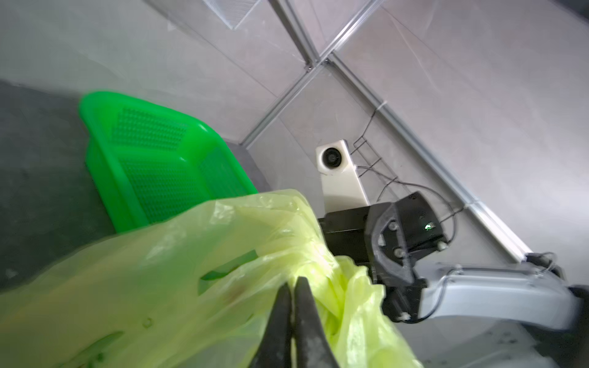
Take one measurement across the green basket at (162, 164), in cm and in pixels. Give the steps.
Physical size ≈ 24.2 cm
Edge pixels: (88, 168), (214, 131)
Size in pixels = √((214 − 88)² + (168 − 131)²) = 131 px
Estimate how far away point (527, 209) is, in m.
0.562
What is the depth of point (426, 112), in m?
0.657
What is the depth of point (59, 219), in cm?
25.5
